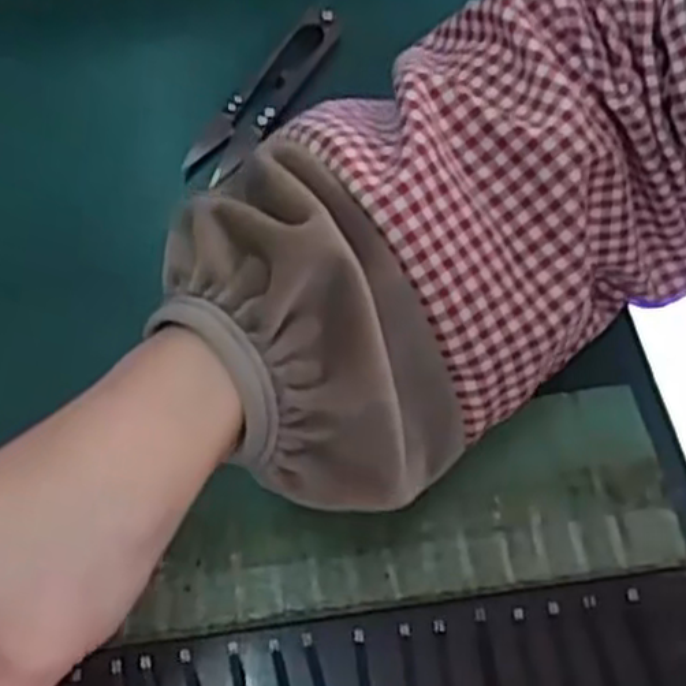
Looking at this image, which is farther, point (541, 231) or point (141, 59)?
point (141, 59)

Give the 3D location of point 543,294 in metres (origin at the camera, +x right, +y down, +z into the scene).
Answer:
(0.061, -0.015, 0.314)

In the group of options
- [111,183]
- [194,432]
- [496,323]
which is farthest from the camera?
[111,183]

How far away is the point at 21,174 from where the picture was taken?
0.409 metres

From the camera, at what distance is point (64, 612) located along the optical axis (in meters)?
0.251

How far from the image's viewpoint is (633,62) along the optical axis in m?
0.324

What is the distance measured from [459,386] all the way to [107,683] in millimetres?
136

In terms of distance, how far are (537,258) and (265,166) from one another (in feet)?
0.290

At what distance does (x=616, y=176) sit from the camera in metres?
0.324

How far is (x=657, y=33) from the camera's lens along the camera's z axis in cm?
32.6

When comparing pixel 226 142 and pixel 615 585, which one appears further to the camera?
pixel 226 142

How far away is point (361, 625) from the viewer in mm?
310

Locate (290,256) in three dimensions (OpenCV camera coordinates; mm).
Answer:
(-14, -23, 275)

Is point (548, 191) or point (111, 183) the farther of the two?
point (111, 183)

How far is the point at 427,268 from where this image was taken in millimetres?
290

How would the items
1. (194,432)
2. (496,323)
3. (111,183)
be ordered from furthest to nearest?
1. (111,183)
2. (496,323)
3. (194,432)

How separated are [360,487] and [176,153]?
186mm

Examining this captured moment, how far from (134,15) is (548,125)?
0.762 feet

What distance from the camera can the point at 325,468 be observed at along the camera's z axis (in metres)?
0.284

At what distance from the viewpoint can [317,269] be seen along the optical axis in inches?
10.76

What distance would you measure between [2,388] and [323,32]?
20.7 cm

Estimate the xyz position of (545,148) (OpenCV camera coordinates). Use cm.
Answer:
(6.0, -5.8, 30.7)
